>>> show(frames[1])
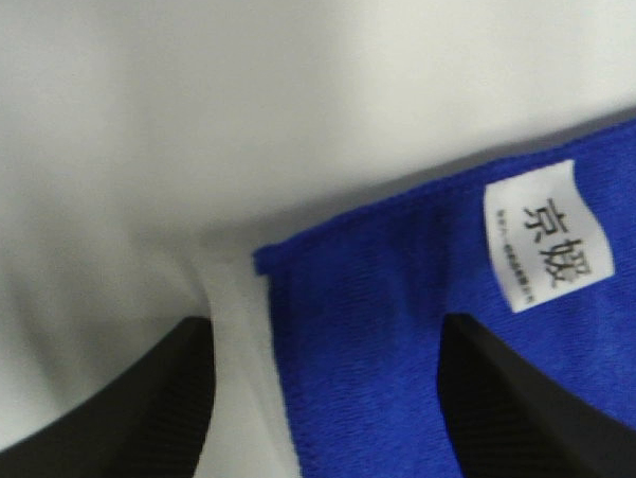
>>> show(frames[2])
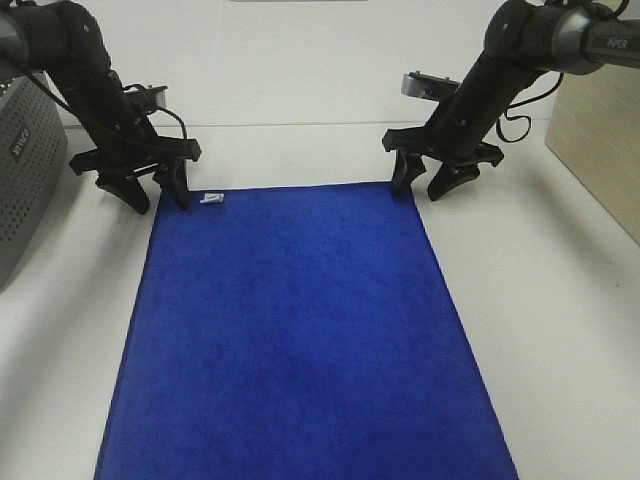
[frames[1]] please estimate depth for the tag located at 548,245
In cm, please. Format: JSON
{"value_cm": 13.1}
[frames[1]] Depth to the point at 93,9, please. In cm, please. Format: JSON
{"value_cm": 9.9}
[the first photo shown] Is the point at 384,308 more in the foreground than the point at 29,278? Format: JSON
{"value": false}
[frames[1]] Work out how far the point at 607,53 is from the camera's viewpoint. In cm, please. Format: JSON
{"value_cm": 12.9}
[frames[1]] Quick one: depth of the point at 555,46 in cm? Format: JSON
{"value_cm": 12.5}
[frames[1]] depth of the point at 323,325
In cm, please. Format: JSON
{"value_cm": 13.1}
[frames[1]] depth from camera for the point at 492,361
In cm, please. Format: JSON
{"value_cm": 9.4}
